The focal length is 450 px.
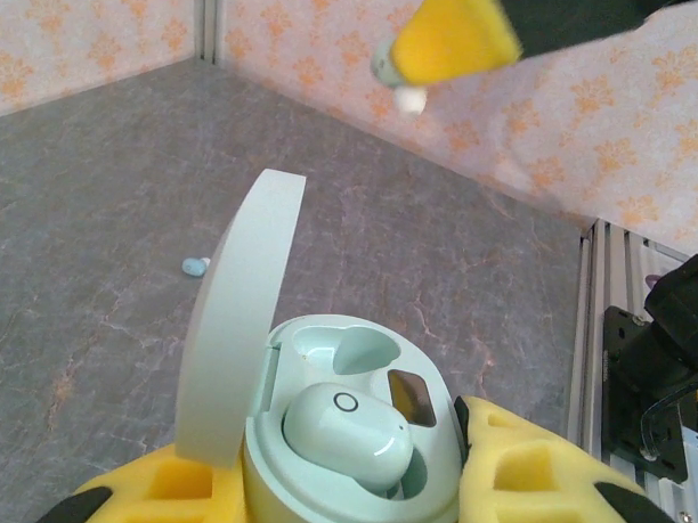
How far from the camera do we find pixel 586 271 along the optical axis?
1.932 ft

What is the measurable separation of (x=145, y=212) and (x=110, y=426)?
239mm

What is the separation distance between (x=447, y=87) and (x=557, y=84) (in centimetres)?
15.4

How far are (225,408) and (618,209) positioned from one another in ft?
2.478

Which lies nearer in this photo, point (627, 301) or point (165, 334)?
point (165, 334)

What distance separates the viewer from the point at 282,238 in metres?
0.065

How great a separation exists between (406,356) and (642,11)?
0.115m

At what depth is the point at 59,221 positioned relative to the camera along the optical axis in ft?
1.420

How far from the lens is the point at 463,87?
2.225ft

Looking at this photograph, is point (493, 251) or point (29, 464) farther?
point (493, 251)

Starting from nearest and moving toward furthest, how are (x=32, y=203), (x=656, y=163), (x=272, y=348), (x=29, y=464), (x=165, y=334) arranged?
(x=272, y=348)
(x=29, y=464)
(x=165, y=334)
(x=32, y=203)
(x=656, y=163)

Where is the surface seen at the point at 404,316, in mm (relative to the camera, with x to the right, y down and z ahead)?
(55, 55, 449)

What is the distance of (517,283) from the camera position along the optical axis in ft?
1.744

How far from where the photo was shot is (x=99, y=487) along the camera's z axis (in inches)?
2.44

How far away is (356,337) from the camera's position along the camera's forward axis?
0.106 m

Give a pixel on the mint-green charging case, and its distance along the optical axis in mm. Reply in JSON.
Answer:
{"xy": [329, 493], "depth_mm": 63}

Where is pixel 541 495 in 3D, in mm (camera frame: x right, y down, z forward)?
(25, 31, 59)

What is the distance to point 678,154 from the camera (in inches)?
23.94
